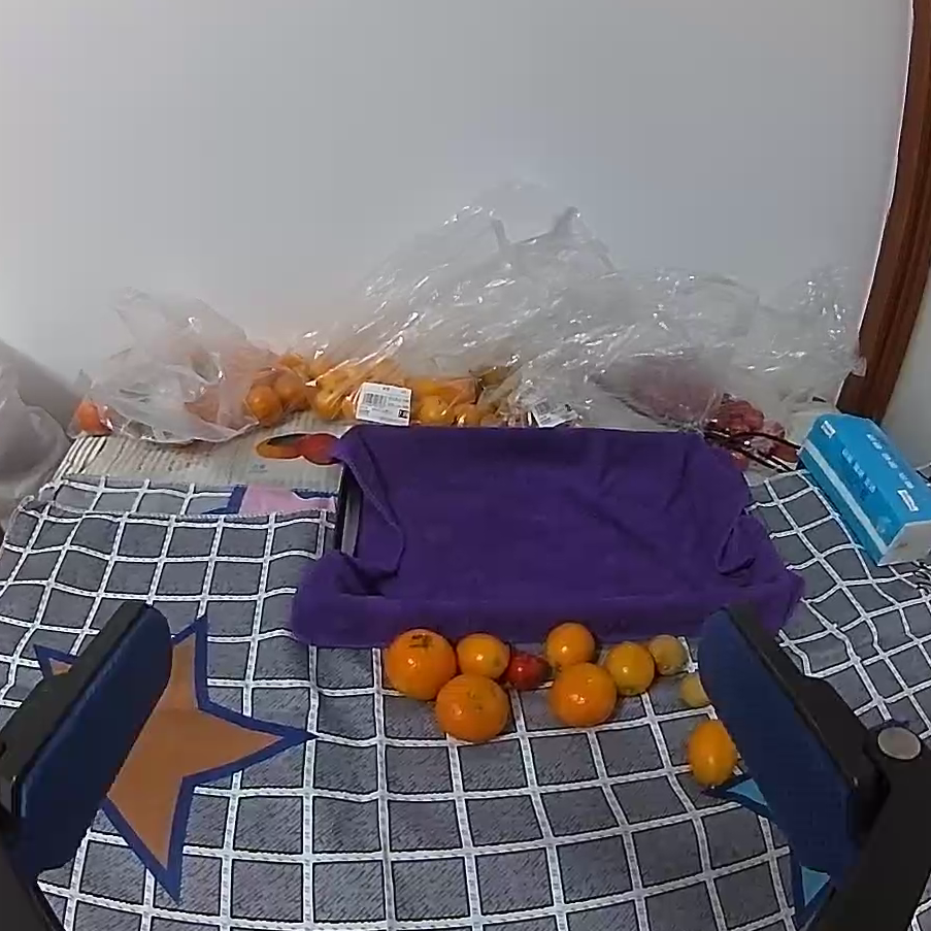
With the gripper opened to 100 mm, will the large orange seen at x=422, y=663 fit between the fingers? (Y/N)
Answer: Y
